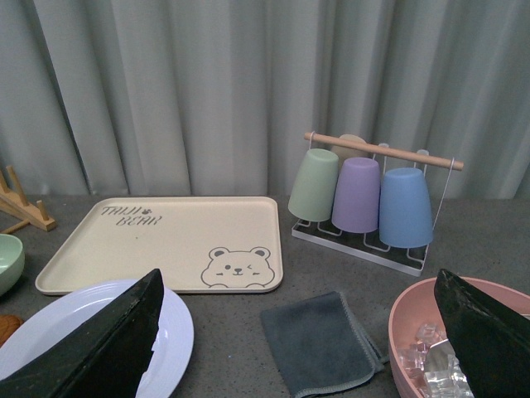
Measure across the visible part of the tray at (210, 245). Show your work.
Real size ≈ 38.9 cm
Edge pixels: (62, 246), (279, 244)
Size in the image = √((279 − 62)² + (246 − 244)²) = 217 px
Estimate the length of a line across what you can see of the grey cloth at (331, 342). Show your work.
Real size ≈ 12.1 cm
Edge pixels: (274, 359), (365, 332)
Size in the image = √((365 − 274)² + (359 − 332)²) = 95 px
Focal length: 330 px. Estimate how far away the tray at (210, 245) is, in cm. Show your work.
Distance = focal length × real size / size in the image = 330 × 38.9 / 217 = 59.2 cm
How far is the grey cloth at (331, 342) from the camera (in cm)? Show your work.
Distance = focal length × real size / size in the image = 330 × 12.1 / 95 = 42.0 cm
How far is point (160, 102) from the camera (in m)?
0.635
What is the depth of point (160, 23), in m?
0.571
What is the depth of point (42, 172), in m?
0.729
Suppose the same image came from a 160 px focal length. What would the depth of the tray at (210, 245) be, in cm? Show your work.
Distance = focal length × real size / size in the image = 160 × 38.9 / 217 = 28.7 cm
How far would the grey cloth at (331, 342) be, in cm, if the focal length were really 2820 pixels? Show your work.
Distance = focal length × real size / size in the image = 2820 × 12.1 / 95 = 359.2 cm
